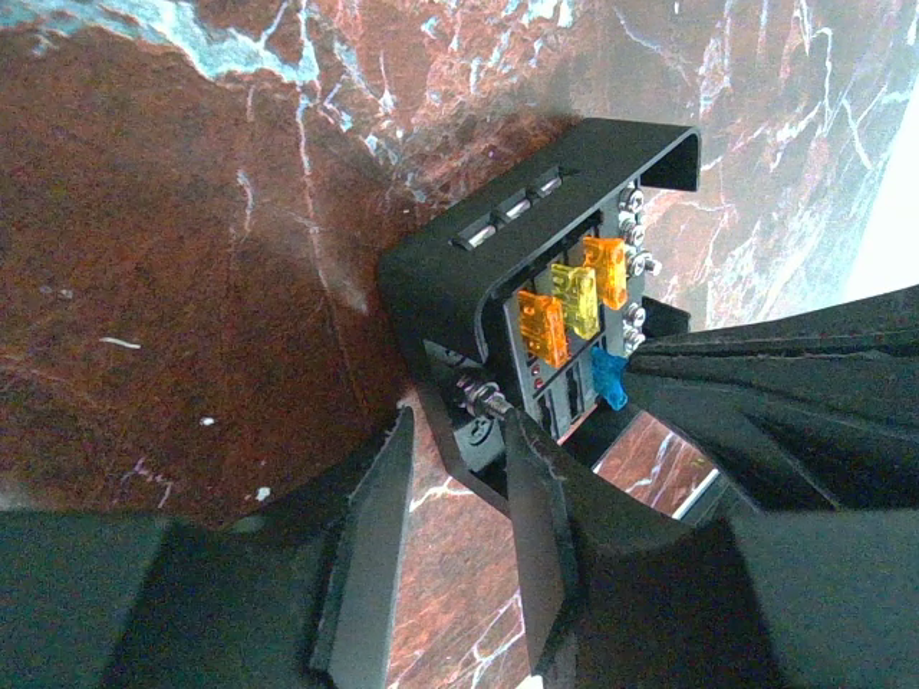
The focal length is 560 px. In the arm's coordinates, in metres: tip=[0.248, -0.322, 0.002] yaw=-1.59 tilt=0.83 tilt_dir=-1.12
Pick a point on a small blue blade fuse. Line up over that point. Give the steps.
Small blue blade fuse: at (608, 366)
Spot straight below the gripper: (438, 413)
Offset right in the picture ≈ 0.045 m
Offset up in the picture ≈ 0.005 m
Picture right, in the arm's axes = (cos(yaw), sin(yaw)) = (cos(-1.59), sin(-1.59)) = (-0.019, -1.000)
Picture up, in the arm's axes = (-sin(yaw), cos(yaw)) = (1.000, -0.019)
Move = offset right × picture right + offset up × picture up = 0.045 × (-0.019, -1.000) + 0.005 × (1.000, -0.019) = (0.004, -0.045) m
New position = tip + move = (0.248, -0.322) + (0.004, -0.045) = (0.252, -0.367) m
Distance to move = √(0.004² + (-0.045)²) = 0.045 m
Lined up before moving (within 0.02 m)? 0.045 ≥ 0.02, so no
